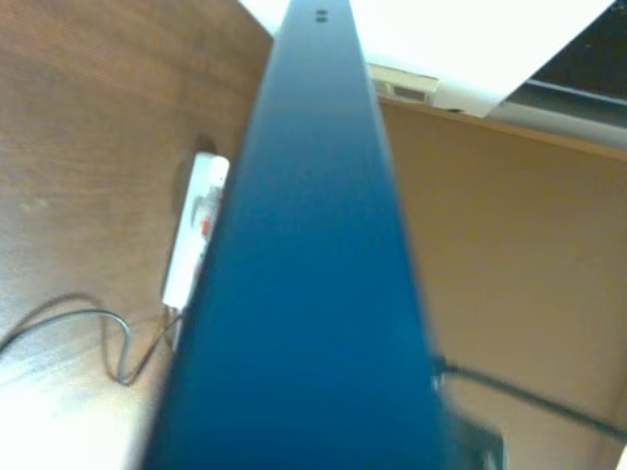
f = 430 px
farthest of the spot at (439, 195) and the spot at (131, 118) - The spot at (439, 195)
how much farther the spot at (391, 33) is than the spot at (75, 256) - 13.5 centimetres
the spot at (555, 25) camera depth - 43.1 centimetres
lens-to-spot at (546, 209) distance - 82.0 centimetres
